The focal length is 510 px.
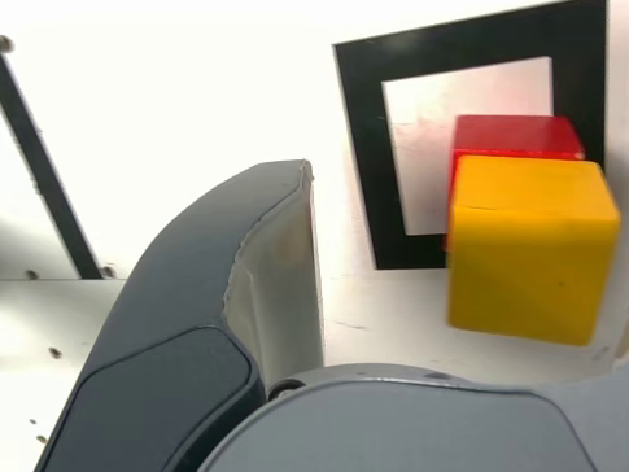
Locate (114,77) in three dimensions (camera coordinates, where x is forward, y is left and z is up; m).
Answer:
(0.237, 0.096, 0.076)

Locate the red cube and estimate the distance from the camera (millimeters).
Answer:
(515,138), 172 millimeters

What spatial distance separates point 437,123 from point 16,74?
0.213 m

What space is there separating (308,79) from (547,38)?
0.302 ft

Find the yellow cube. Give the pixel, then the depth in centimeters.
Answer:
(531, 243), 13.2 centimeters

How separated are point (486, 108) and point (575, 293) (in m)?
0.088

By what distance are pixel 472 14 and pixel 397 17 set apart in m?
0.027

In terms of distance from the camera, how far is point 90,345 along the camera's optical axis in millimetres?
342

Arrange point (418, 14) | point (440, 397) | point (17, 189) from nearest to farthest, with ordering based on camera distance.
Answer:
1. point (440, 397)
2. point (418, 14)
3. point (17, 189)

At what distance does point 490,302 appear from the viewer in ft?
0.471

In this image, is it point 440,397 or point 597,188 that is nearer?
point 440,397

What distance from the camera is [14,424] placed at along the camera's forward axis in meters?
0.429

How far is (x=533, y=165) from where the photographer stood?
15.3 centimetres

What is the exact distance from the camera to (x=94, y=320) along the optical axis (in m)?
0.329

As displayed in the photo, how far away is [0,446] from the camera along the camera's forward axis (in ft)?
1.499

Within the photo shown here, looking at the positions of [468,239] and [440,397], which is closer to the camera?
[440,397]

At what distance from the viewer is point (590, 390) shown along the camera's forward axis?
0.200 ft

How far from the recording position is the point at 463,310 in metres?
0.148

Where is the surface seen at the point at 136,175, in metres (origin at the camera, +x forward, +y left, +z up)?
(0.261, 0.093, 0.031)
